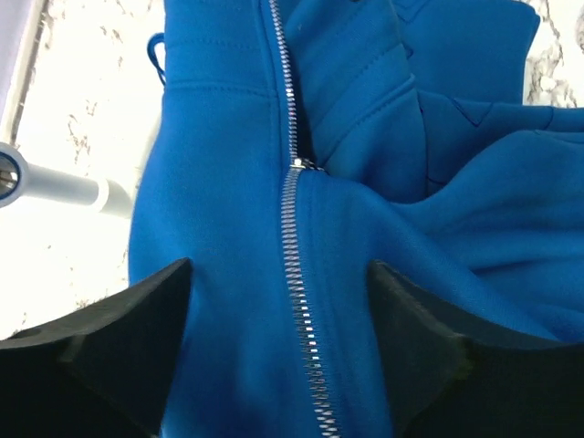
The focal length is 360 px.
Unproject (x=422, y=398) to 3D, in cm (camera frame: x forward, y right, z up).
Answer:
(8.7, 3.1, -4.3)

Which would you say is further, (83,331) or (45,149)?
(45,149)

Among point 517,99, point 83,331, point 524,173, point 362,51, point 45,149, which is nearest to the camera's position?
point 83,331

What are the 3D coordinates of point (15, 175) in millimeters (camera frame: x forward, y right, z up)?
(198, -157, 27)

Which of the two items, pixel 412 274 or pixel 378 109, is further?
pixel 378 109

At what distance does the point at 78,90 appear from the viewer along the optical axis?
1.267ft

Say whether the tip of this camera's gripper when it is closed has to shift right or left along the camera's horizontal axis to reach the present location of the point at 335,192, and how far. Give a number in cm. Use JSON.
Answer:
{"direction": "right", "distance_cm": 2.3}

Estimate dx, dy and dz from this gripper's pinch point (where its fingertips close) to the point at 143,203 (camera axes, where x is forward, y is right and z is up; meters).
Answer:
(0.018, -0.064, 0.028)

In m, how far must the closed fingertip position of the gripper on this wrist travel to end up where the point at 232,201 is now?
0.036

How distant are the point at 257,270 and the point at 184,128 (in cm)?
7.9

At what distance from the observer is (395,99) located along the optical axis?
0.575 ft

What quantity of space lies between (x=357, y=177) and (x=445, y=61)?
11.0 cm

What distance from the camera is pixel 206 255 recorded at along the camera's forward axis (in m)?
0.151

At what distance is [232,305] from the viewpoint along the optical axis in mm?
146

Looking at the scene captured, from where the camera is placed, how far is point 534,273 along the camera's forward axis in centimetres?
15.8

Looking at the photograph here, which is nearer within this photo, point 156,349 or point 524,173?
point 156,349

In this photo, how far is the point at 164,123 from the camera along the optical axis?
0.581ft

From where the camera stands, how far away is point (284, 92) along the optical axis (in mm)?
174

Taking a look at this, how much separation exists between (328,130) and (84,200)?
20.2 cm

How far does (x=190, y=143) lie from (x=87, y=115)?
0.280 metres

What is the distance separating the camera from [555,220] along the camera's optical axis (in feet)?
0.511

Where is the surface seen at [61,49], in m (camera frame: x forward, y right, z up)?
(0.405, -0.267, 0.199)

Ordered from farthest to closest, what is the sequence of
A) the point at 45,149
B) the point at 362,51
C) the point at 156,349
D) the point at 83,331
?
1. the point at 45,149
2. the point at 362,51
3. the point at 156,349
4. the point at 83,331

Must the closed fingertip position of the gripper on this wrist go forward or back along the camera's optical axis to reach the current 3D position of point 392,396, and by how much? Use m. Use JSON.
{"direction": "back", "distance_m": 0.037}

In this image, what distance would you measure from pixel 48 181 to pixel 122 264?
113 mm

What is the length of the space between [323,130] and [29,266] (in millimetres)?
356

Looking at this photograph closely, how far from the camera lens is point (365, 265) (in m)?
0.140
